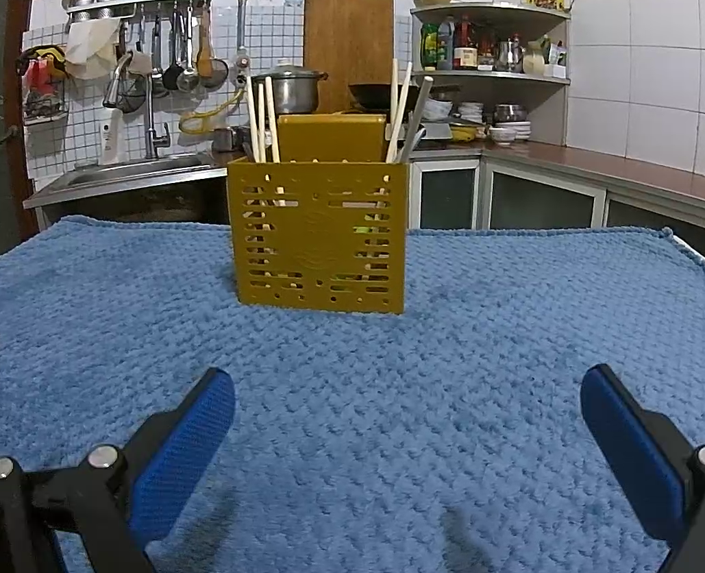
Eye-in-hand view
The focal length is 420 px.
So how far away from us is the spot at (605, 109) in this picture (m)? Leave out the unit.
1.440
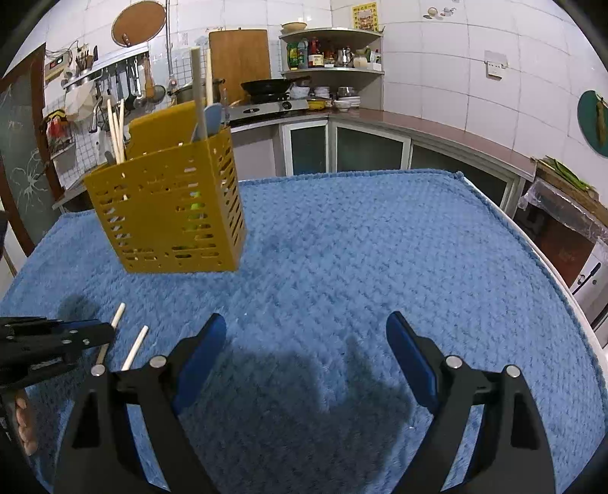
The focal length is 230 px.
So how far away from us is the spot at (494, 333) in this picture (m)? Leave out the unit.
0.148
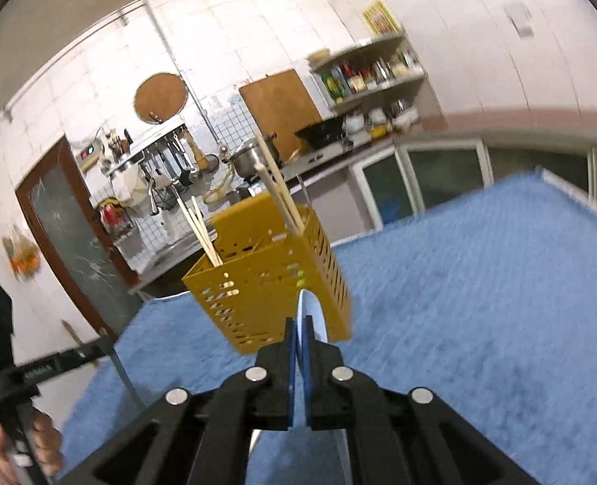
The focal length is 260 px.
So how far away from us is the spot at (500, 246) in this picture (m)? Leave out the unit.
0.251
